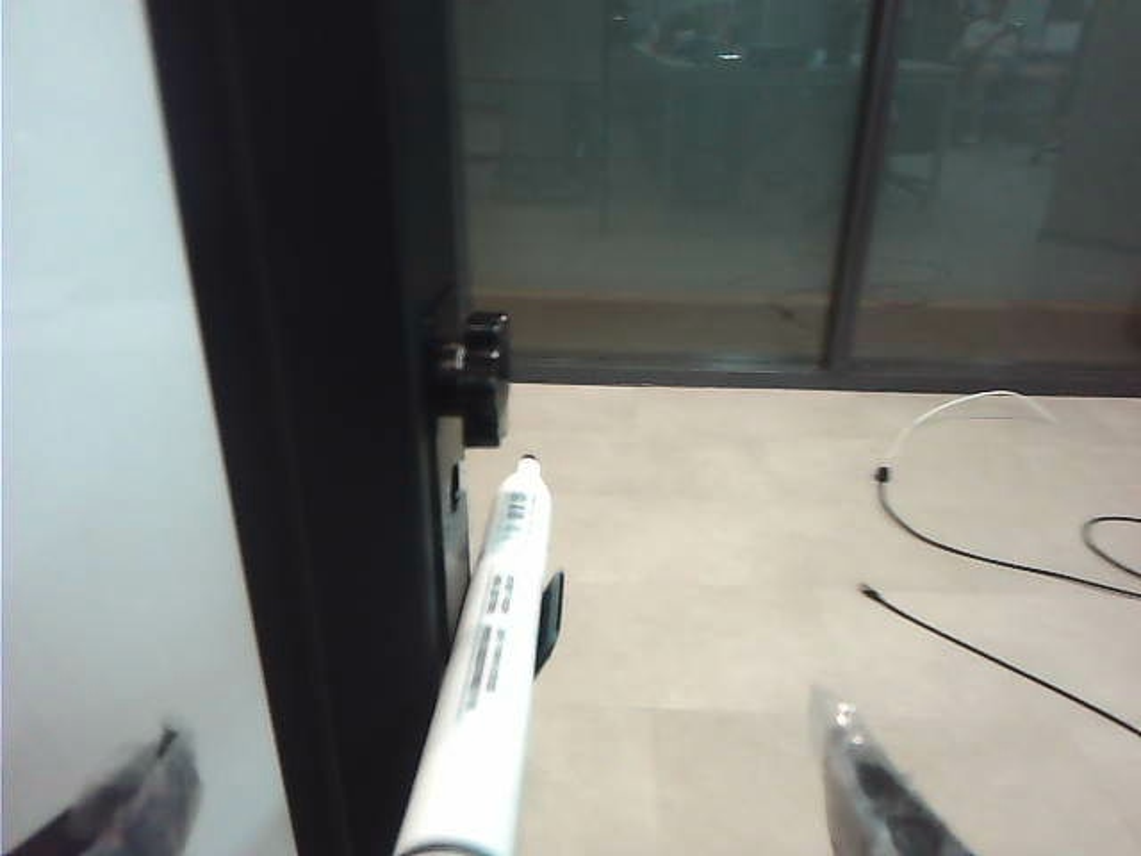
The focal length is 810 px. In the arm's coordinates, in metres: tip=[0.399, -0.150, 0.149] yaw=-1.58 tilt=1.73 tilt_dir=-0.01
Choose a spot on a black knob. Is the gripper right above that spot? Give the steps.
Black knob: pixel (473, 375)
Where the gripper would land: (506, 839)
Offset right in the picture ≈ -0.009 m
Offset up in the picture ≈ 0.043 m
Picture right, in the arm's axes = (cos(yaw), sin(yaw)) = (cos(-1.58), sin(-1.58)) = (-0.009, -1.000)
Picture up, in the arm's axes = (-sin(yaw), cos(yaw)) = (1.000, -0.009)
Move = offset right × picture right + offset up × picture up = -0.009 × (-0.009, -1.000) + 0.043 × (1.000, -0.009) = (0.043, 0.009) m
Target = tip + move = (0.399, -0.150) + (0.043, 0.009) = (0.442, -0.141) m
Distance to move = √(0.043² + 0.009²) = 0.044 m
Lined up (within 0.02 m)? 0.044 ≥ 0.02, so no
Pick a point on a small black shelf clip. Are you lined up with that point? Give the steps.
Small black shelf clip: pixel (549, 617)
Where the gripper would land: (506, 839)
Offset right in the picture ≈ 0.003 m
Offset up in the picture ≈ 0.053 m
Picture right, in the arm's axes = (cos(yaw), sin(yaw)) = (cos(-1.58), sin(-1.58)) = (-0.009, -1.000)
Picture up, in the arm's axes = (-sin(yaw), cos(yaw)) = (1.000, -0.009)
Move = offset right × picture right + offset up × picture up = 0.003 × (-0.009, -1.000) + 0.053 × (1.000, -0.009) = (0.053, -0.003) m
Target = tip + move = (0.399, -0.150) + (0.053, -0.003) = (0.452, -0.153) m
Distance to move = √(0.053² + (-0.003)²) = 0.053 m
Lined up (within 0.02 m)? 0.053 ≥ 0.02, so no
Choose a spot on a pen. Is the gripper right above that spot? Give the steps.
Pen: pixel (496, 662)
Where the gripper would land: (506, 839)
Offset right in the picture ≈ -0.005 m
Offset up in the picture ≈ 0.034 m
Picture right, in the arm's axes = (cos(yaw), sin(yaw)) = (cos(-1.58), sin(-1.58)) = (-0.009, -1.000)
Picture up, in the arm's axes = (-sin(yaw), cos(yaw)) = (1.000, -0.009)
Move = offset right × picture right + offset up × picture up = -0.005 × (-0.009, -1.000) + 0.034 × (1.000, -0.009) = (0.034, 0.005) m
Target = tip + move = (0.399, -0.150) + (0.034, 0.005) = (0.433, -0.145) m
Distance to move = √(0.034² + 0.005²) = 0.034 m
Lined up (within 0.02 m)? 0.034 ≥ 0.02, so no
